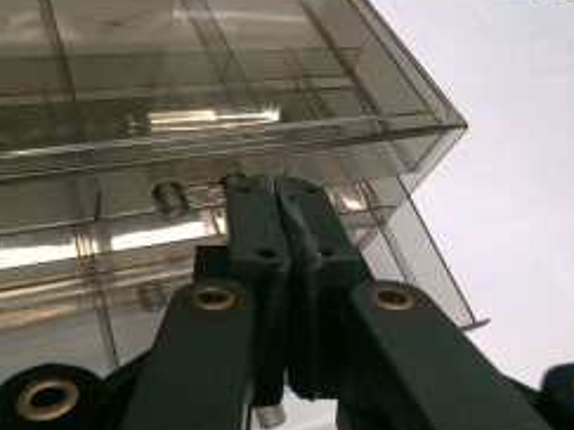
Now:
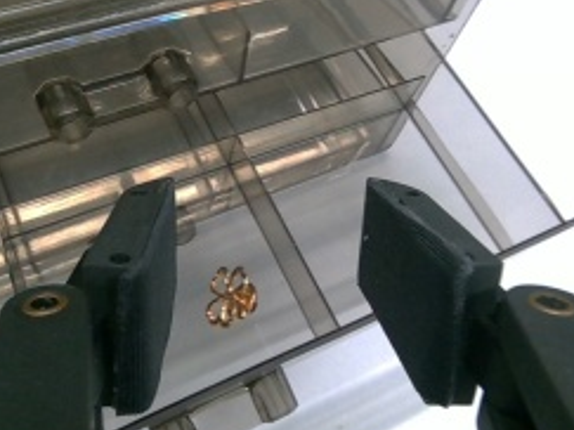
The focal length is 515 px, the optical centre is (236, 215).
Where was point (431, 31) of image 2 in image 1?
[403, 177]
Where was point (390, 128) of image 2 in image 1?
[366, 236]
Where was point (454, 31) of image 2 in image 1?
[418, 179]
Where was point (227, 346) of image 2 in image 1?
hidden
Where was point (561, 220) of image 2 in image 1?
[473, 321]
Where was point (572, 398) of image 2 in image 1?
on the gripper
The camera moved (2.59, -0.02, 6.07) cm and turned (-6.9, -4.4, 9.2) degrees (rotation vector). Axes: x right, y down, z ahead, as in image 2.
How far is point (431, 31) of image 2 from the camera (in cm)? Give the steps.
In image 1: (403, 177)
Lens distortion: small
Corrected for the turn = (403, 177) rotated by (6.9, 4.4, -9.2) degrees = (438, 81)
Disparity in y = 81 − 31 = 50 px
Pixels from centre = 81 − 215 = -134 px
Depth = (focal length × move down − pixels from centre × move ahead) ÷ disparity = (515 × (-0.02) − (-134) × 6.07) ÷ 50 = (-10.3 − (-813.38)) ÷ 50 = 803.08 ÷ 50 = 16.1 cm
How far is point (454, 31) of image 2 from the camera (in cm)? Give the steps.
In image 1: (418, 179)
Lens distortion: small
Corrected for the turn = (418, 179) rotated by (6.9, 4.4, -9.2) degrees = (454, 80)
Disparity in y = 80 − 31 = 49 px
Pixels from centre = 80 − 215 = -135 px
Depth = (focal length × move down − pixels from centre × move ahead) ÷ disparity = (515 × (-0.02) − (-135) × 6.07) ÷ 49 = (-10.3 − (-819.45)) ÷ 49 = 809.15 ÷ 49 = 16.5 cm
